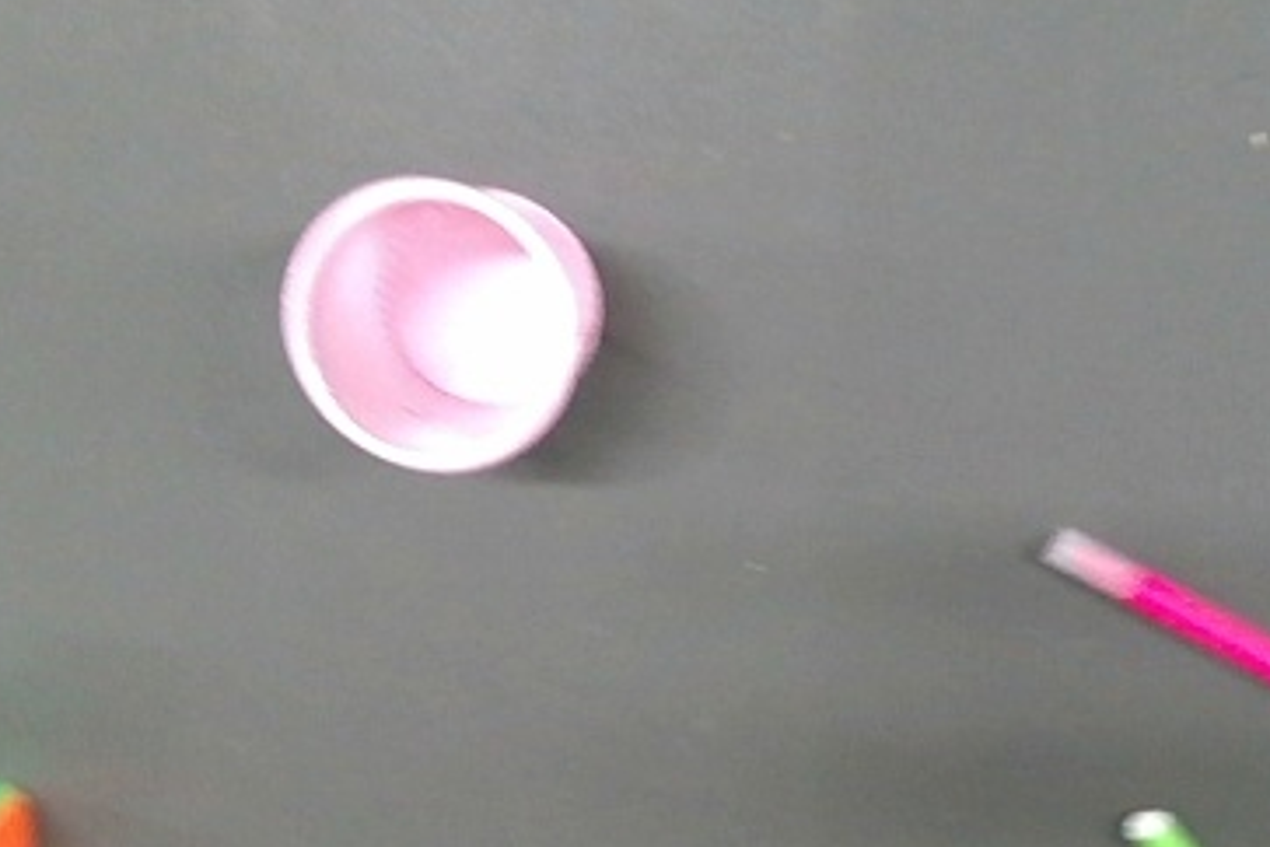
What is the distance between the camera and the green marker at (1159, 838) in centimeters?
=> 56.3cm
the pink cup at (442, 302) how wide
In centimeters, please.
=> 9.5cm
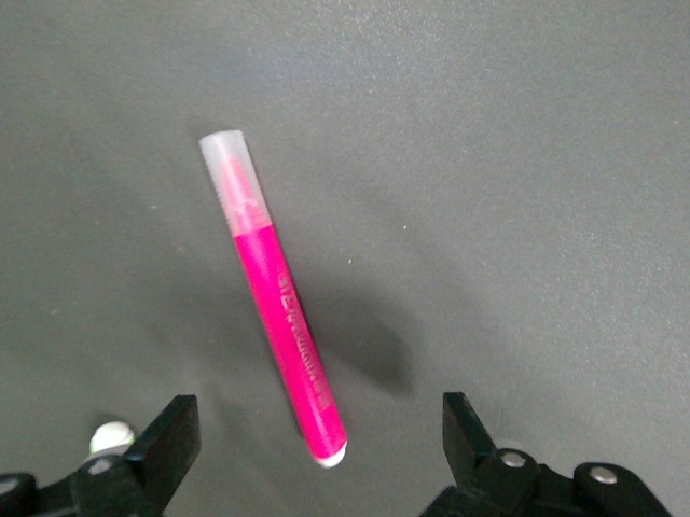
What is the distance between the camera and the pink marker at (223, 148) in centimeters?
=> 14.6cm
the pink marker at (223, 148) how wide
In centimeters, please.
=> 1.5cm
